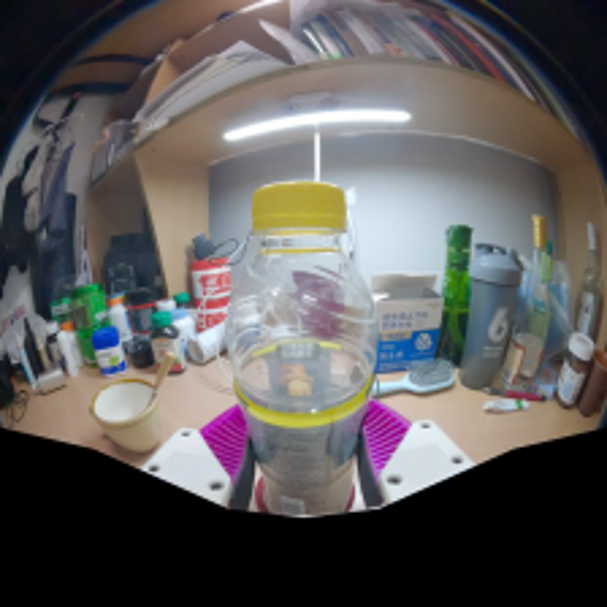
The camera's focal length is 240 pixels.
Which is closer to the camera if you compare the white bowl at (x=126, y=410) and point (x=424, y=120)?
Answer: white bowl at (x=126, y=410)
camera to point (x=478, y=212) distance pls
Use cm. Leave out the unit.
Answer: 44.1
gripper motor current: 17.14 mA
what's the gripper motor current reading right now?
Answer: The gripper motor current is 17.14 mA.
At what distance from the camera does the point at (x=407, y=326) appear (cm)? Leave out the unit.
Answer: 35.0
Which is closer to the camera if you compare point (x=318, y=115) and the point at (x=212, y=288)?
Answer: point (x=318, y=115)
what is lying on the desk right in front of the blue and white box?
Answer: A hairbrush is lying in front of the blue and white box.
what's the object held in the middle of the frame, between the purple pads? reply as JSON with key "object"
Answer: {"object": "clear plastic bottle"}
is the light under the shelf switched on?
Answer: yes, it's on
